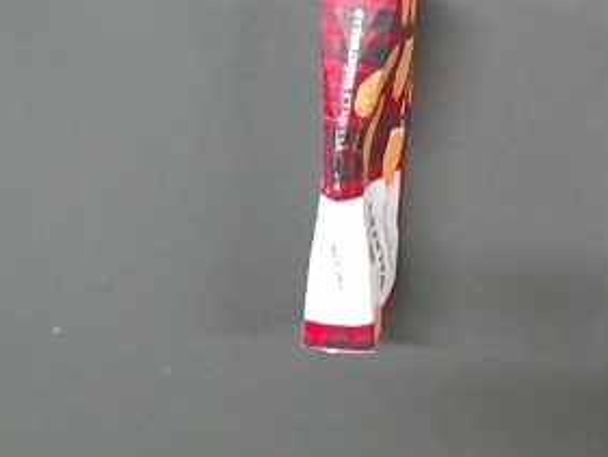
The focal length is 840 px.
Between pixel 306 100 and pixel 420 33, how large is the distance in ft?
0.278

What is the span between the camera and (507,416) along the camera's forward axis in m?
0.573

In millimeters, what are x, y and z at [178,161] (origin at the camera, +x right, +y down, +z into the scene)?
(-80, -44, 572)

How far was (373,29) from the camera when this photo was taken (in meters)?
0.426

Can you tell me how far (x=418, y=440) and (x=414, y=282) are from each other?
11.9cm

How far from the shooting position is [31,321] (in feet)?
2.043

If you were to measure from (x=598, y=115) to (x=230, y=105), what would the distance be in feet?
0.772

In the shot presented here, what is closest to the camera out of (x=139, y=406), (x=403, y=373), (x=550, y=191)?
(x=550, y=191)

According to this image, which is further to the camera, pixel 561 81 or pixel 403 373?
pixel 403 373

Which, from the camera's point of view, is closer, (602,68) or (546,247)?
(602,68)

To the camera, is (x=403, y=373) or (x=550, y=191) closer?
(x=550, y=191)

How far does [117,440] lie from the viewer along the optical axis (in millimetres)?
634

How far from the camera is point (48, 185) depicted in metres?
0.594

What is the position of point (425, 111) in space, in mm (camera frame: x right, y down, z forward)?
(78, -74, 533)

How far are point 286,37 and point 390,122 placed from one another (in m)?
0.088

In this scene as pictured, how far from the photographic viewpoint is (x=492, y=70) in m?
0.518

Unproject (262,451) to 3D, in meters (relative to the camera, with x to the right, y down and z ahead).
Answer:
(-0.028, 0.162, 0.615)

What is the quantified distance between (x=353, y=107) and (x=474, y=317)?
0.196 m

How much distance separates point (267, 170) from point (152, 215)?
8.5 cm

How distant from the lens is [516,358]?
56.1cm

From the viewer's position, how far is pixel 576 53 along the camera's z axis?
0.505m

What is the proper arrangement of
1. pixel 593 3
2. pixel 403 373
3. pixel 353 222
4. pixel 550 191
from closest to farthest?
1. pixel 353 222
2. pixel 593 3
3. pixel 550 191
4. pixel 403 373

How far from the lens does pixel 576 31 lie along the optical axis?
502 millimetres
